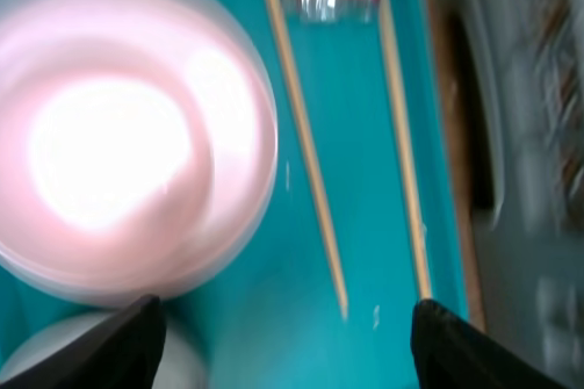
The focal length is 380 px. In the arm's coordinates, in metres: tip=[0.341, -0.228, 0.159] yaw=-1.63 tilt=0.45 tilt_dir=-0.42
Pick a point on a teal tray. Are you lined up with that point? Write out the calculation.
Teal tray: at (278, 338)
Where the gripper would land: (249, 224)
Error right in the picture ≈ 0.021 m
Error up in the picture ≈ -0.083 m
Picture right, in the arm's axes = (cos(yaw), sin(yaw)) = (cos(-1.63), sin(-1.63)) = (-0.059, -0.998)
Picture up, in the arm's axes = (-sin(yaw), cos(yaw)) = (0.998, -0.059)
Move = error right × picture right + error up × picture up = 0.021 × (-0.059, -0.998) + (-0.083) × (0.998, -0.059) = (-0.084, -0.016) m
Target = tip + move = (0.341, -0.228) + (-0.084, -0.016) = (0.257, -0.244) m
Distance to move = √((-0.084)² + (-0.016)²) = 0.086 m
Lined up (within 0.02 m)? 0.086 ≥ 0.02, so no
